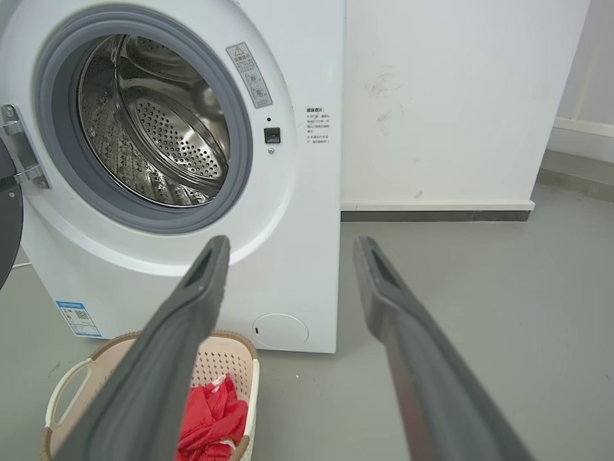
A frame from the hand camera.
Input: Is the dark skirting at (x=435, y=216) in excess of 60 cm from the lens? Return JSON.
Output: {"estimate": true}
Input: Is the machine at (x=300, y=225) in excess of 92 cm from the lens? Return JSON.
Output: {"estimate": false}
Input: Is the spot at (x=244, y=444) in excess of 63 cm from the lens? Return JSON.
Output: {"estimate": false}
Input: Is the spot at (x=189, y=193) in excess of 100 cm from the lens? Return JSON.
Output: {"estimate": false}
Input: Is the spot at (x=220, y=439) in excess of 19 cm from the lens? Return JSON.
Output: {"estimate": true}
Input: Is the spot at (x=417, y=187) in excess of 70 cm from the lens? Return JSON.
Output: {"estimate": true}
